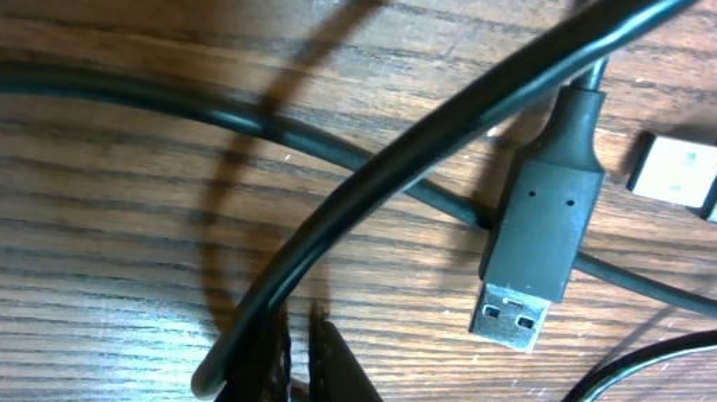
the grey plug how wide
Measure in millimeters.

16 millimetres

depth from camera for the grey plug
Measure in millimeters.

85 millimetres

